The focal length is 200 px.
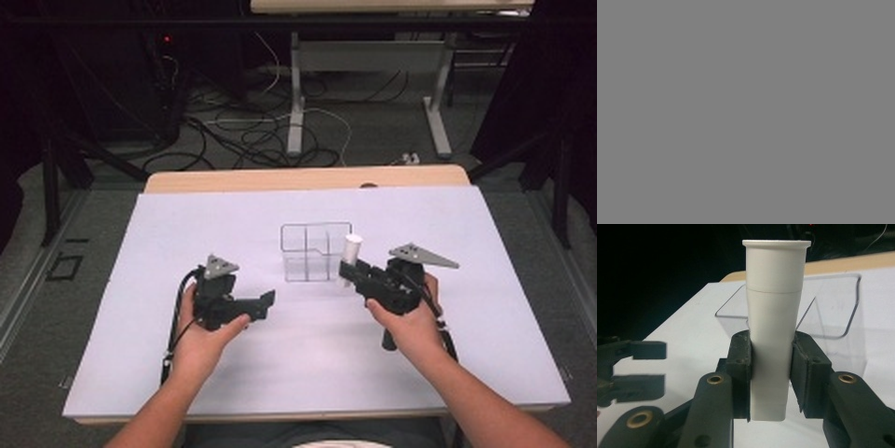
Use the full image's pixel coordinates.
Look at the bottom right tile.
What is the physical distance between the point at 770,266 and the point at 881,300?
265mm

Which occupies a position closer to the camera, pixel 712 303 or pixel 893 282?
pixel 893 282

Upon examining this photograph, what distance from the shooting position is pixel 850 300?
17.6 cm

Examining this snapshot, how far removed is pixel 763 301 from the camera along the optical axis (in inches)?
3.02

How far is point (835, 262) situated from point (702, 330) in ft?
1.057

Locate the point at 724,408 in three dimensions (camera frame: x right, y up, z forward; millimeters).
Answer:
(-6, -20, 57)

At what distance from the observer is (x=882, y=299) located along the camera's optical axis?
0.879 ft

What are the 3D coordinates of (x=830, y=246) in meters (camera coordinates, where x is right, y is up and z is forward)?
(0.709, 0.748, 1.672)

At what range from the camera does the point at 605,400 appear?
0.169 m

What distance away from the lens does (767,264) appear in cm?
7.1

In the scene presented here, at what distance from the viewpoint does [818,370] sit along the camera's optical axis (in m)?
0.072

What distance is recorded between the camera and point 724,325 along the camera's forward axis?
8.22 inches

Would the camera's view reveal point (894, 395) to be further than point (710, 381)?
Yes

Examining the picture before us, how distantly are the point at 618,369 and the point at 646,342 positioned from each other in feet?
0.791

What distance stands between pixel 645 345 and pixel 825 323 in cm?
21.5

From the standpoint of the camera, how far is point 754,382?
96 millimetres

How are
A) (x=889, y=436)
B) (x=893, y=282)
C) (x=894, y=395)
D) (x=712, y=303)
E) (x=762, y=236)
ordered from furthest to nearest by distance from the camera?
(x=762, y=236)
(x=712, y=303)
(x=893, y=282)
(x=894, y=395)
(x=889, y=436)
